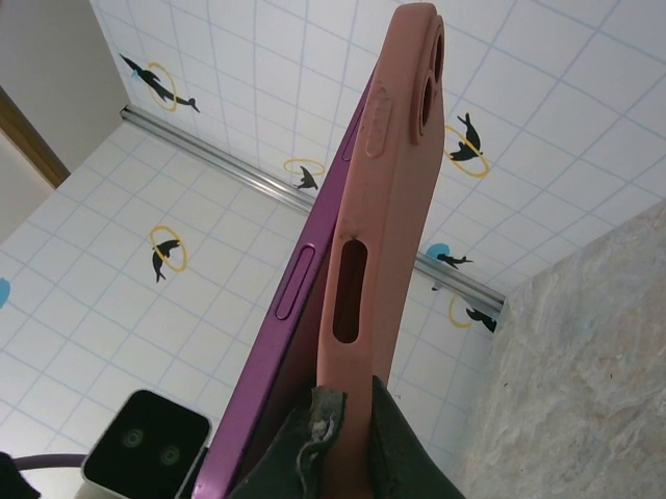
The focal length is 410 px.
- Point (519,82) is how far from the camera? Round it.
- 48 cm.
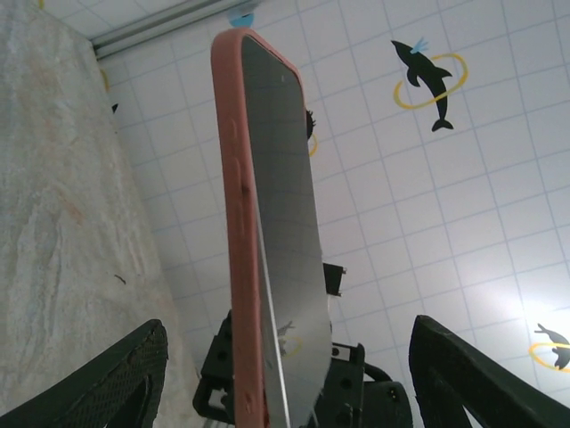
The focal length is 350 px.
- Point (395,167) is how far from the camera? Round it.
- 65 cm.
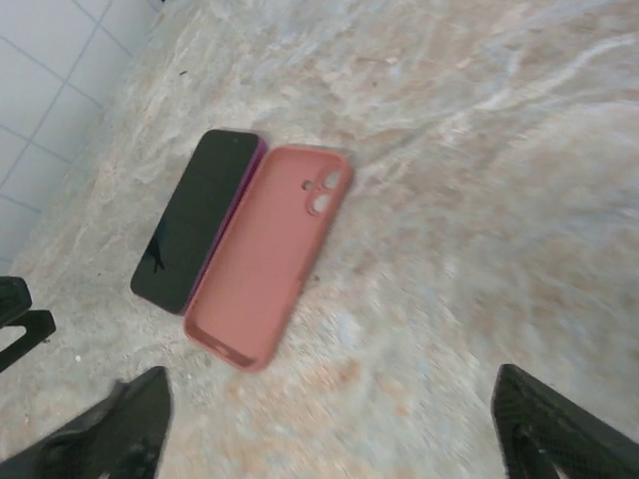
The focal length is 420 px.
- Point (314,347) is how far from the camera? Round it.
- 24 cm.
